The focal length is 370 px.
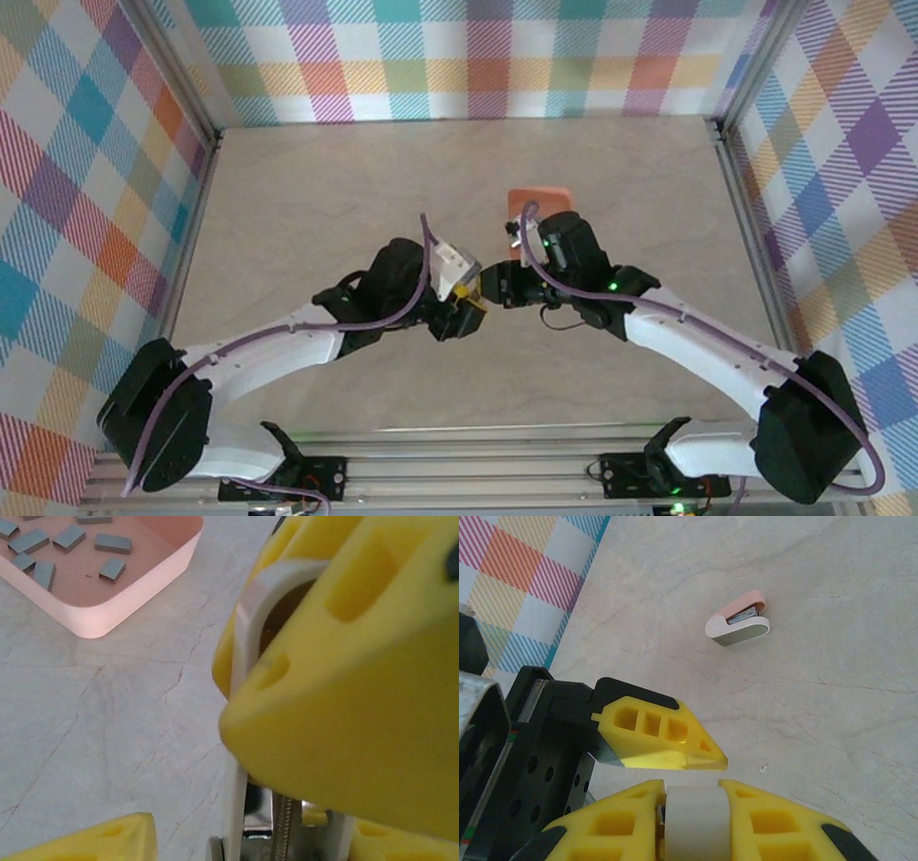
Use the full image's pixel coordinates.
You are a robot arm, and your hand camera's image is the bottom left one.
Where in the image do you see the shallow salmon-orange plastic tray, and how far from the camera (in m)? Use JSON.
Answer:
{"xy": [188, 555], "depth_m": 0.284}

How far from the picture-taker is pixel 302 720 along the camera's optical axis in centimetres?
3.8

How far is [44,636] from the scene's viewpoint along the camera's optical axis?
25.2 cm

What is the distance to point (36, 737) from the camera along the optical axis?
0.727 ft

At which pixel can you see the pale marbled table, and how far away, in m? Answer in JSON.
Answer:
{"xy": [54, 748], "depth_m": 0.221}

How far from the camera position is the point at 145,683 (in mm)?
254

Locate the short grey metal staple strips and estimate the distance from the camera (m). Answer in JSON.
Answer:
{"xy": [73, 537], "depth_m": 0.287}

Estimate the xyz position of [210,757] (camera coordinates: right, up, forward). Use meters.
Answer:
(-0.012, -0.045, 0.240)

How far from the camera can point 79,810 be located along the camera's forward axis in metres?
0.21

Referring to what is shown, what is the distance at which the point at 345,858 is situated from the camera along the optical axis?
2.69 inches

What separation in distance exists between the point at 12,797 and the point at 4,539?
0.633 ft

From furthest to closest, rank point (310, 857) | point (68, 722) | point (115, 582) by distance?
point (115, 582)
point (68, 722)
point (310, 857)

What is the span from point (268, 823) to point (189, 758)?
0.568 ft

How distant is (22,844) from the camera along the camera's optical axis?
0.640ft

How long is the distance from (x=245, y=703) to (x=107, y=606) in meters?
0.21

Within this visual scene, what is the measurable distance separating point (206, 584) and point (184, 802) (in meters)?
0.17

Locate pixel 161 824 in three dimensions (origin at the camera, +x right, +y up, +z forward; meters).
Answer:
(-0.040, -0.080, 0.215)

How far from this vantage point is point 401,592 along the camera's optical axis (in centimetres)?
2.9

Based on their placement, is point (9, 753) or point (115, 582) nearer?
point (9, 753)

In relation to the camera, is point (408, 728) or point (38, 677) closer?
point (408, 728)
